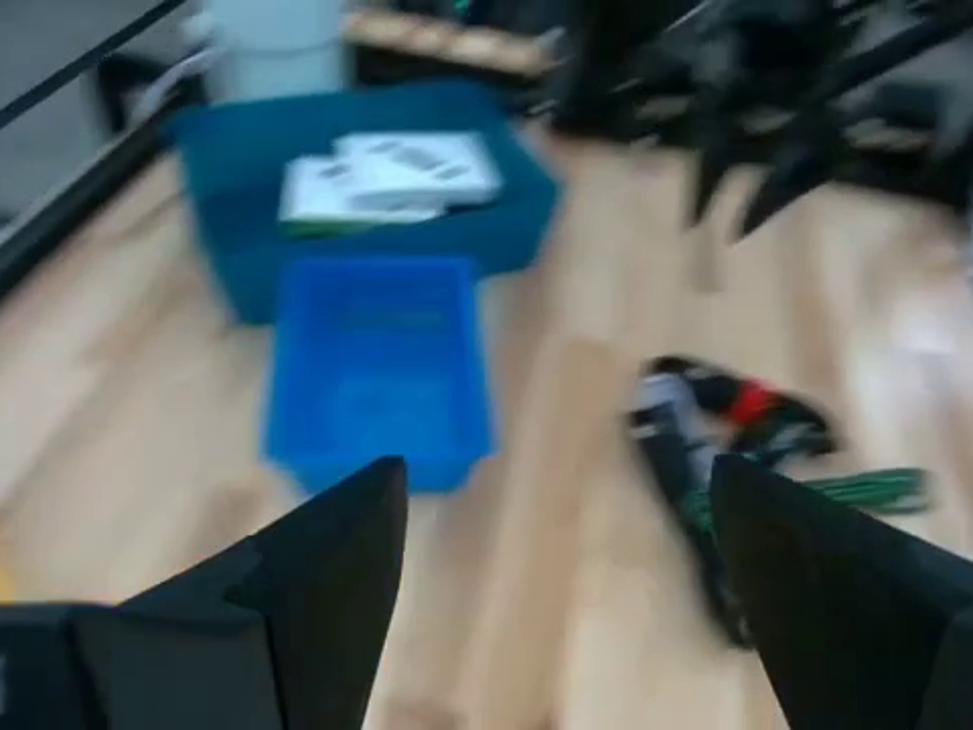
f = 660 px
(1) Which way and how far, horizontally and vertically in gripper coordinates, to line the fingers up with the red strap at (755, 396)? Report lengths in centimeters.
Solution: right 15.0 centimeters / down 10.4 centimeters
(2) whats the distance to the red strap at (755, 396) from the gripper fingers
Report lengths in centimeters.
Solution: 34.8 centimeters
